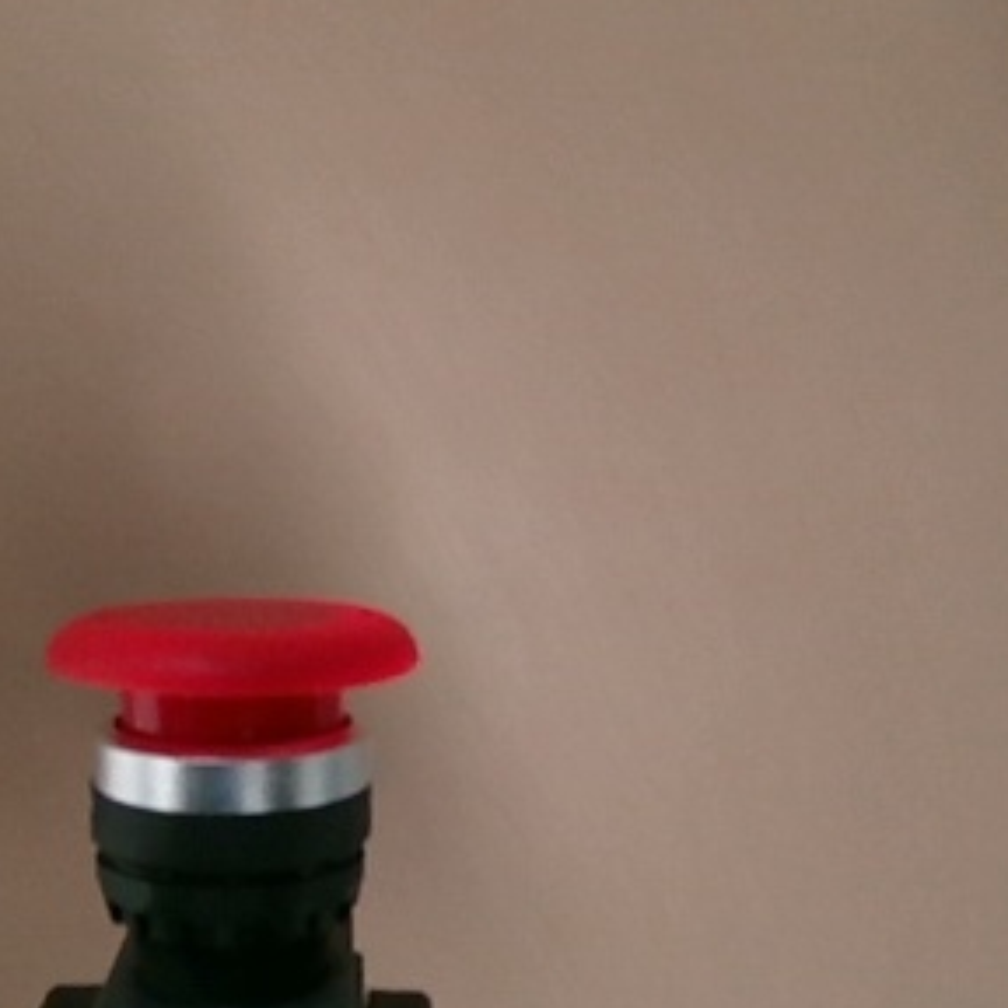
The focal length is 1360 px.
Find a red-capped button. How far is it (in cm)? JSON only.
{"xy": [211, 673], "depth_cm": 13.5}
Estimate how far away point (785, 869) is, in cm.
34.6
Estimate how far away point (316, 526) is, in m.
0.33
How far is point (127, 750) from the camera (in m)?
0.14
